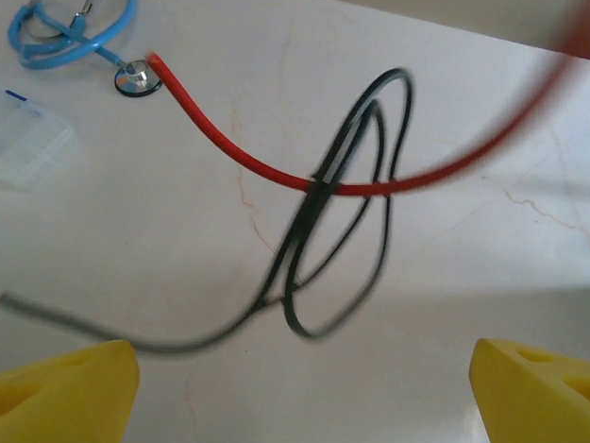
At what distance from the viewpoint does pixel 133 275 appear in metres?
0.261

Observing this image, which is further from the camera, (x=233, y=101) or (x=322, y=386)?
(x=233, y=101)

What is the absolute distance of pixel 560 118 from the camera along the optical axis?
0.331m

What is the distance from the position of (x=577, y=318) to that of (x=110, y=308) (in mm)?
317

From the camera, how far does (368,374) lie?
23.3 cm

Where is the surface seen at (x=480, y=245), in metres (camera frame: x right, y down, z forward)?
(0.138, 0.018, 0.274)

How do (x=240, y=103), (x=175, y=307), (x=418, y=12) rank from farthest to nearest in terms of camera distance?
(x=418, y=12)
(x=240, y=103)
(x=175, y=307)

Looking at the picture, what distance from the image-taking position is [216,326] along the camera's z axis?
0.806 ft

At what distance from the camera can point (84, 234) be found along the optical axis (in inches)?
10.81

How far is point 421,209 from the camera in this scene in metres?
0.287

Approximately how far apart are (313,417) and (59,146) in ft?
0.911

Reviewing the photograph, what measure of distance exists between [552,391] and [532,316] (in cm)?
22.2

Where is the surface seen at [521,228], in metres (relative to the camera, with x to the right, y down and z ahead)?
(0.173, 0.005, 0.280)

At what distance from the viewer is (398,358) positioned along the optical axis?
23.7 centimetres

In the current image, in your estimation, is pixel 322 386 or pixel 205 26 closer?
pixel 322 386

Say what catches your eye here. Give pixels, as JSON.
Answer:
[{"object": "small clear plastic box", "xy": [27, 146]}, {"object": "thin black wire", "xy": [379, 154]}]

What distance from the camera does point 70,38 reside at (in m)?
0.362

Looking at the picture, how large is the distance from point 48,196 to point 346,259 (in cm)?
23.6
